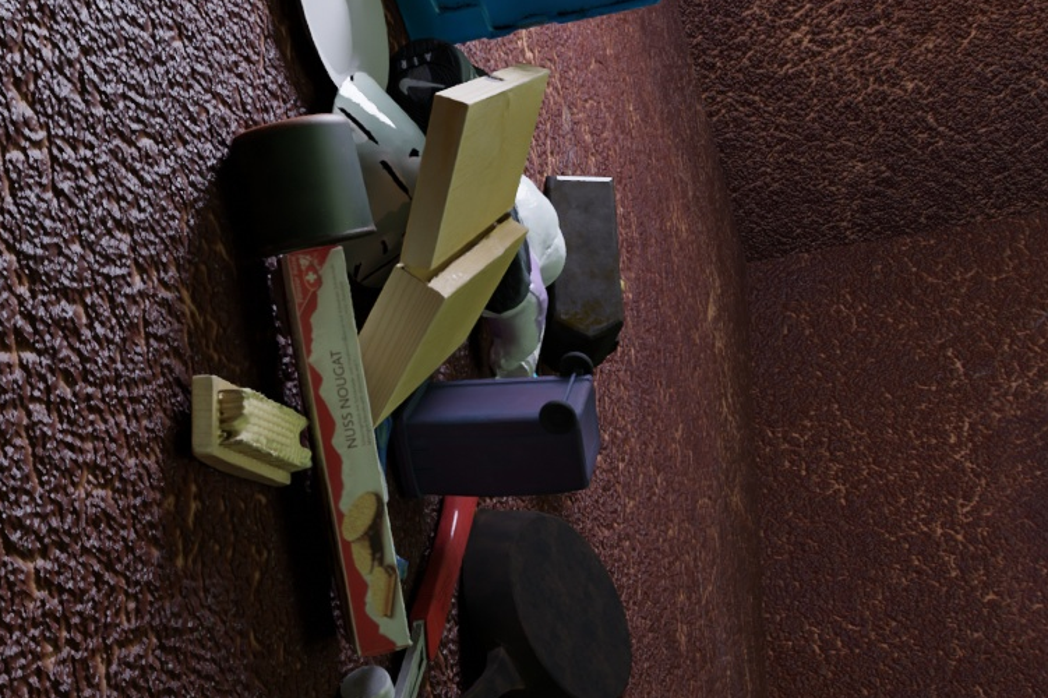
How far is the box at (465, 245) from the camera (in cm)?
100.2
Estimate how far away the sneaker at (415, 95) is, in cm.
119.7
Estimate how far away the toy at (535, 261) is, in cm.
131.1
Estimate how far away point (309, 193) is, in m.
0.832
